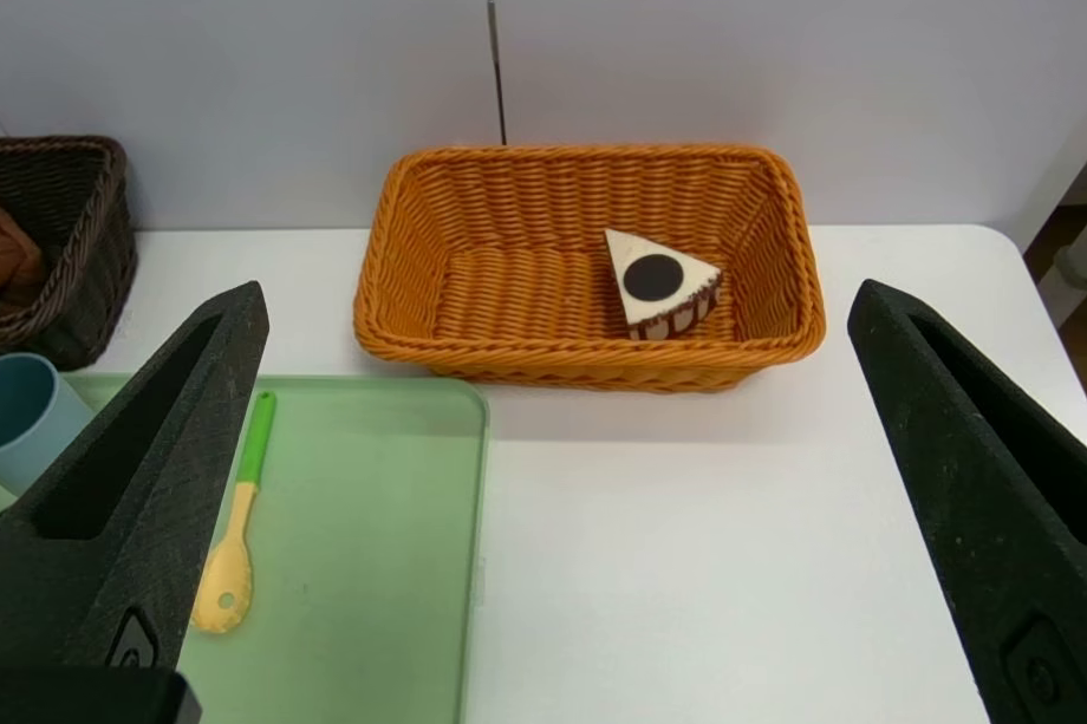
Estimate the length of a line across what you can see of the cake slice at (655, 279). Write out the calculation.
True size ≈ 6.6 cm
Opposite edges: (619, 288), (714, 265)
Apparent size = sqrt((714 - 619)^2 + (288 - 265)^2) = 98 px
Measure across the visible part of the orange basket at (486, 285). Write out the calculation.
True size ≈ 29.7 cm
Opposite edges: (363, 268), (814, 268)
Apparent size = 814 - 363 = 451 px
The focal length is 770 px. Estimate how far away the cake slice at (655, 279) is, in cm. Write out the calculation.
Distance from the camera = focal length * true size / apparent size = 770 * 6.6 / 98 = 51.9 cm
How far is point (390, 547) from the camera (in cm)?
49.0
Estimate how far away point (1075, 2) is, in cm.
46.9
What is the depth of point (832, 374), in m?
0.544
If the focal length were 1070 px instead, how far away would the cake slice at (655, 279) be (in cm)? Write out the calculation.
Distance from the camera = focal length * true size / apparent size = 1070 * 6.6 / 98 = 72.1 cm
